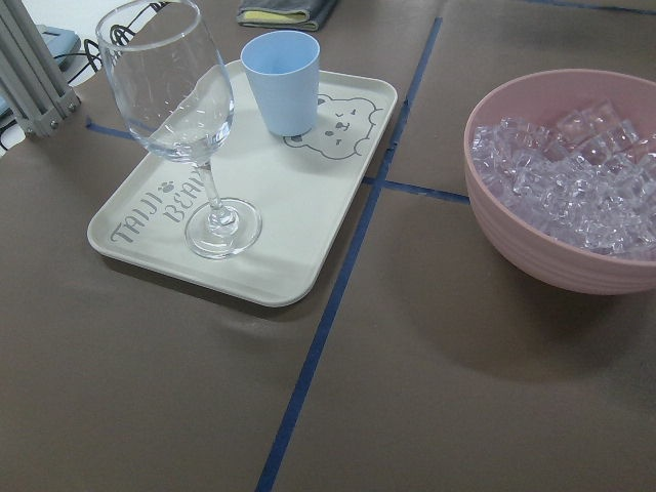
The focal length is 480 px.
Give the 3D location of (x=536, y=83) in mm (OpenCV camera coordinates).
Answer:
(173, -138, 397)

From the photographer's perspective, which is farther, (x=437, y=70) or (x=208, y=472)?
(x=437, y=70)

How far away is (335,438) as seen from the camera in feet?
1.067

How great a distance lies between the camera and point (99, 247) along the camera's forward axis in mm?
425

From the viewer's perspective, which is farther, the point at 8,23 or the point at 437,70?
the point at 437,70

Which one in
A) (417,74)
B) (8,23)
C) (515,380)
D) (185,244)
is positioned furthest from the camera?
(417,74)

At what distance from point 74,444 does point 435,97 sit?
1.566ft

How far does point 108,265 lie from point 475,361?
320 mm

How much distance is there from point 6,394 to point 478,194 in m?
0.379

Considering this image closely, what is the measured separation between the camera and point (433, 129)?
0.509 meters

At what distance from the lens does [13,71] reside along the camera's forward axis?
48.4 cm

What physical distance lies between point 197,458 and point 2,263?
0.269m

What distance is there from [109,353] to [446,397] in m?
0.259

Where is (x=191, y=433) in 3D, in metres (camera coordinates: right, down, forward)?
(-0.096, 0.129, 0.333)

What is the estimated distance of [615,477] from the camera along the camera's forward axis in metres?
0.301

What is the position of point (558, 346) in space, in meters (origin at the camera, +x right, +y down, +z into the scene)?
(0.171, 0.073, 0.355)

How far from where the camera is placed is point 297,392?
347mm

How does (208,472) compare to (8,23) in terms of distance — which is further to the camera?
(8,23)

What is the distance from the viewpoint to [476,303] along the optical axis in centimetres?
38.1

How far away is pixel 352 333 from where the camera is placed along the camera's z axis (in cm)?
37.1

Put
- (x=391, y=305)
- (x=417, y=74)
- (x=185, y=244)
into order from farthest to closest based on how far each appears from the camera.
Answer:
1. (x=417, y=74)
2. (x=185, y=244)
3. (x=391, y=305)

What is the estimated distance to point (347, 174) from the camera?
0.474 metres

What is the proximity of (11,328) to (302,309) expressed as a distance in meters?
0.241
